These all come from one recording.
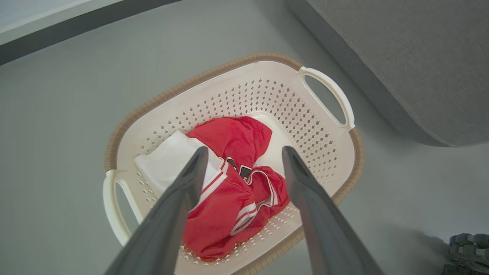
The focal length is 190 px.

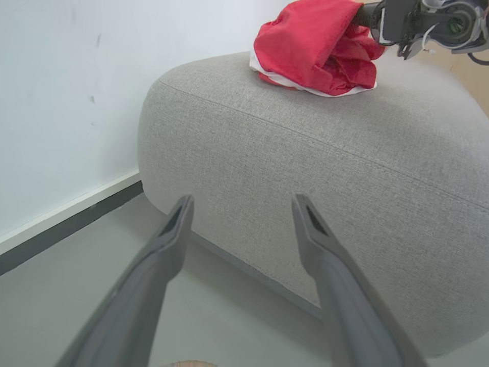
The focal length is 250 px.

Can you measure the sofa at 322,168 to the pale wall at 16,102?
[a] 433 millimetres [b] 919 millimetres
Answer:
a
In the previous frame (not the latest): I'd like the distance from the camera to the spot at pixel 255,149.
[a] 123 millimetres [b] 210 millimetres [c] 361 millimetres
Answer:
c
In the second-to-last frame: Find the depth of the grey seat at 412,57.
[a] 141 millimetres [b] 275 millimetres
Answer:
b
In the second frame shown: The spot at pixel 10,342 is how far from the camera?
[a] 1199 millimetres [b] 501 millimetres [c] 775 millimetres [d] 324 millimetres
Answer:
d
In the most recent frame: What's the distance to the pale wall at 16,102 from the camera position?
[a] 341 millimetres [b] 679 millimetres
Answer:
a
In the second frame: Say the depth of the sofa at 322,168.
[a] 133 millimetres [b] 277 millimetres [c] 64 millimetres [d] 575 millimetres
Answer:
b
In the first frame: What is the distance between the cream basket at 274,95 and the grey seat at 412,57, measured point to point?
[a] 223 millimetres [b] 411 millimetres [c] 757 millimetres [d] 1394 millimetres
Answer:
a
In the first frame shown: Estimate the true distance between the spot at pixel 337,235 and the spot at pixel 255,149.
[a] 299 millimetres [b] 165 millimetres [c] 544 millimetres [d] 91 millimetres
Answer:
a
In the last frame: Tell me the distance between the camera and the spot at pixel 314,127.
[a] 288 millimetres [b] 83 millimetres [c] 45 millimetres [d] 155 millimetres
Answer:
a
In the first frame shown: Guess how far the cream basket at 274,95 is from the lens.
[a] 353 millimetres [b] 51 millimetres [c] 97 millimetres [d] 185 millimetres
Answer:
a
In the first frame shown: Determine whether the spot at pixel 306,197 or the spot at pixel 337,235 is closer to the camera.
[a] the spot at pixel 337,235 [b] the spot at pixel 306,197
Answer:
a
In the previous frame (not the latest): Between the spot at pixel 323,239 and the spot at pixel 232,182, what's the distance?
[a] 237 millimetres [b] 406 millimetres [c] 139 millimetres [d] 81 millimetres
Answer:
a
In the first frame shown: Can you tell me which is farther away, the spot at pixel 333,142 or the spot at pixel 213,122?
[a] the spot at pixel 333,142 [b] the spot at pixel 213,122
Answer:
b
